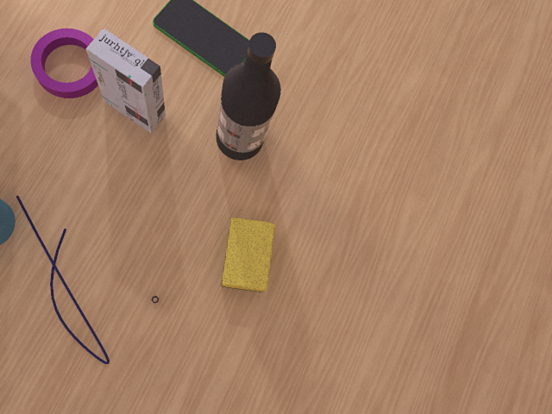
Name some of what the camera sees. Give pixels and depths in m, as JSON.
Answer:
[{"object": "sponge", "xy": [248, 254], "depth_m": 0.856}, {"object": "phone", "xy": [202, 34], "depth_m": 0.954}]

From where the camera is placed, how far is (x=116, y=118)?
2.986 feet

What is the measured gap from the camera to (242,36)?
0.964 metres

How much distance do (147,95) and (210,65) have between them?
191mm

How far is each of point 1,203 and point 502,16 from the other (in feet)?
2.925

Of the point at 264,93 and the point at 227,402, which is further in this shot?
the point at 227,402

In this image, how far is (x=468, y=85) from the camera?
1013 mm

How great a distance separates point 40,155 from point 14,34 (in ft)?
0.671

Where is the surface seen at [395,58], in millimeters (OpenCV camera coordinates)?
(205, -255, 1005)

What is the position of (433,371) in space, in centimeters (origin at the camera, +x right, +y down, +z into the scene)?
(24.0, 25.0, 89.2)

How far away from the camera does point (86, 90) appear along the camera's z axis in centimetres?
90.0

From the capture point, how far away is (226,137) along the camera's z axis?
0.850 metres

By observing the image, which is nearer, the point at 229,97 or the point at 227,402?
the point at 229,97

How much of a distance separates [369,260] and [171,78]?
430 millimetres

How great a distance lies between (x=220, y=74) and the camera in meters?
0.952

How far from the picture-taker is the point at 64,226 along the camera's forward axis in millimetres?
862

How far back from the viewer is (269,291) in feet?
2.899

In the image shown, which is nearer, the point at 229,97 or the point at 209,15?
the point at 229,97
